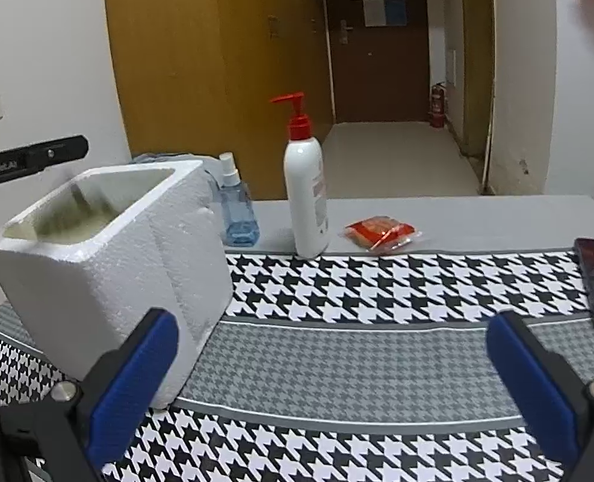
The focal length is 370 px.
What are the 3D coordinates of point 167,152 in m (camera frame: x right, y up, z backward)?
(-0.616, 0.401, -1.630)

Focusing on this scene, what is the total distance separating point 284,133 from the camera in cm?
220.4

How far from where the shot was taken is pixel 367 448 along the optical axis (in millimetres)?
242

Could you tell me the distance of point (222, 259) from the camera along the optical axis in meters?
0.390

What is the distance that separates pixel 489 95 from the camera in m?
2.326

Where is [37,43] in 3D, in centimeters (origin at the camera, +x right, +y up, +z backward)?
(-101.7, 70.3, -98.8)

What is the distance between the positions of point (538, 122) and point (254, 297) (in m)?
1.379

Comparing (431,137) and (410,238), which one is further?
(431,137)

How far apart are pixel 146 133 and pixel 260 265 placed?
55.89 inches

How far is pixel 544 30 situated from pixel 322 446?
1.472 m

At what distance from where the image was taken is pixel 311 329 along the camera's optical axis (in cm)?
36.3

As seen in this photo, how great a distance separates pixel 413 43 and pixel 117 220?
3809mm

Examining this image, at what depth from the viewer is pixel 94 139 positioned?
1.408 m

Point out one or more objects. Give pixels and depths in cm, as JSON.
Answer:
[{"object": "white pump bottle", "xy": [306, 199], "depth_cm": 42.4}, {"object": "red packet", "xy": [380, 232], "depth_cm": 45.4}, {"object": "small blue spray bottle", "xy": [238, 211], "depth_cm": 49.5}]

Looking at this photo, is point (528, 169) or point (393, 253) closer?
point (393, 253)

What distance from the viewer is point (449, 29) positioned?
9.102 feet

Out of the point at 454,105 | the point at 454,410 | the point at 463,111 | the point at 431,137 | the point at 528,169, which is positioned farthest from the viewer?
the point at 431,137

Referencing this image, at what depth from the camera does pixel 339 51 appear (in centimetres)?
346.7
